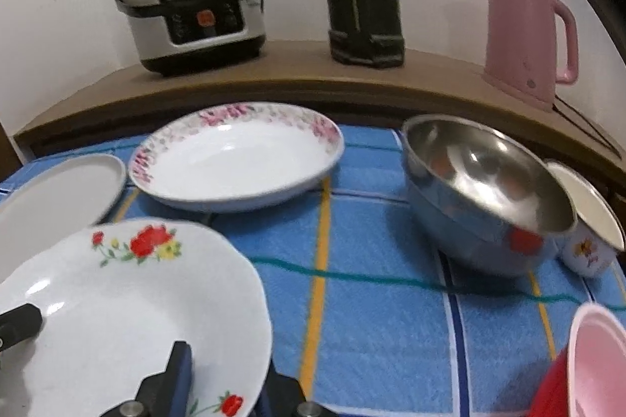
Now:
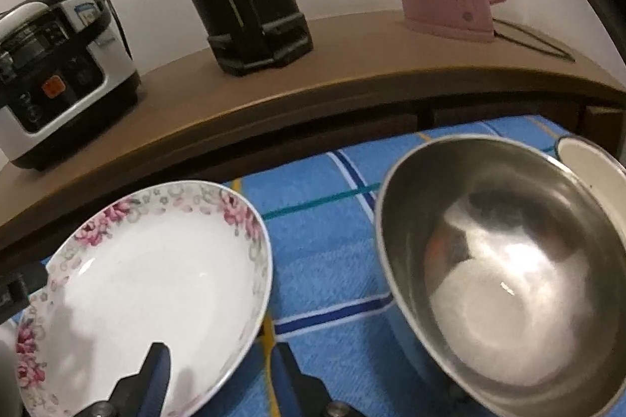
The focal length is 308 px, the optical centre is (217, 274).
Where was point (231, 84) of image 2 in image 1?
[337, 66]
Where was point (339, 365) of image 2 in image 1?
[369, 218]
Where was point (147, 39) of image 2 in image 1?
[274, 16]
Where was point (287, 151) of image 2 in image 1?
[364, 121]
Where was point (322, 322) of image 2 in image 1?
[362, 197]
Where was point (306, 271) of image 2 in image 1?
[359, 174]
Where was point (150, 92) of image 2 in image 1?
[270, 54]
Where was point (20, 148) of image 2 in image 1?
[158, 52]
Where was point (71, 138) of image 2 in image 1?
[202, 60]
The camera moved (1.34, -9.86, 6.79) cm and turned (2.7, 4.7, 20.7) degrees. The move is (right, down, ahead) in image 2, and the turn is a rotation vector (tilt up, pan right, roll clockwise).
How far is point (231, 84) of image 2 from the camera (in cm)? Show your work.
In image 1: (337, 66)
Lens distortion: too large to triangulate
Depth ≈ 25.8 cm
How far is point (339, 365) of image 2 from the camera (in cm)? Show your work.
In image 1: (369, 218)
Lens distortion: too large to triangulate
Depth ≈ 12.5 cm
